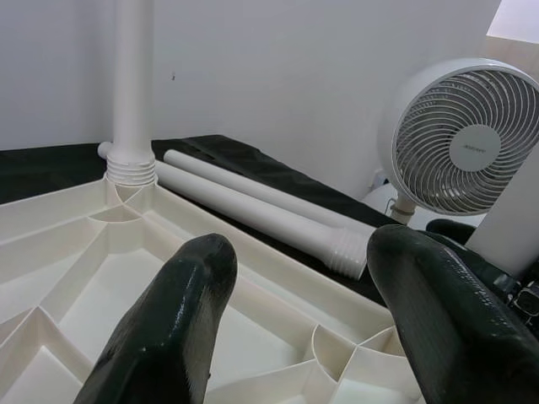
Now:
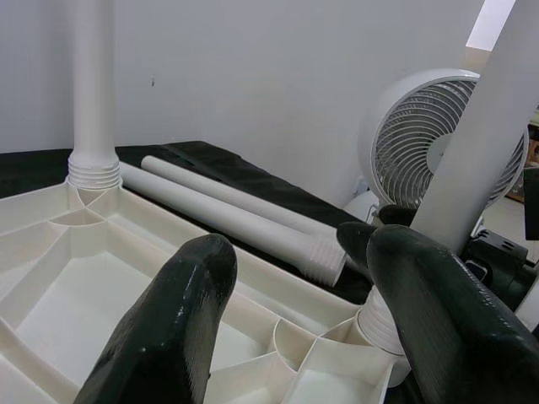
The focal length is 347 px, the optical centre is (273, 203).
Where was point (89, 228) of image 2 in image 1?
[124, 223]
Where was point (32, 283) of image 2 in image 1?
[76, 277]
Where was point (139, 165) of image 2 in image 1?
[162, 159]
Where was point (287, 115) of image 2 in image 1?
[304, 108]
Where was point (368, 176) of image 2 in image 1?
[388, 169]
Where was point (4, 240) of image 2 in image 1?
[47, 236]
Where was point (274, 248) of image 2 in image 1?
[299, 241]
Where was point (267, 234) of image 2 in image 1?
[292, 227]
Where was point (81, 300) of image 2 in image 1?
[121, 293]
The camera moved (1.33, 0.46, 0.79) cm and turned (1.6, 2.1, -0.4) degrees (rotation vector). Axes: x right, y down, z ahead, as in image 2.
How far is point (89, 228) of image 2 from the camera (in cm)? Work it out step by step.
Same point in image 1: (124, 223)
Lens distortion: small
Corrected for the turn = (124, 223) rotated by (-1.6, -2.1, 0.4) degrees = (108, 232)
Parallax in x = 108 - 89 = 19 px
Pixels from centre = 108 - 273 = -165 px
Depth = (focal length × move right - pixels from centre × move ahead) / parallax = (347 × 1.33 - (-165) × 0.79) / 19 = (461.51 - (-130.35)) / 19 = 591.86 / 19 = 31.2 cm
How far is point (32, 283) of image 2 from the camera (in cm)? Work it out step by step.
Same point in image 1: (76, 277)
Lens distortion: small
Corrected for the turn = (76, 277) rotated by (-1.6, -2.1, 0.4) degrees = (57, 287)
Parallax in x = 57 - 32 = 25 px
Pixels from centre = 57 - 273 = -216 px
Depth = (focal length × move right - pixels from centre × move ahead) / parallax = (347 × 1.33 - (-216) × 0.79) / 25 = (461.51 - (-170.64)) / 25 = 632.15 / 25 = 25.3 cm
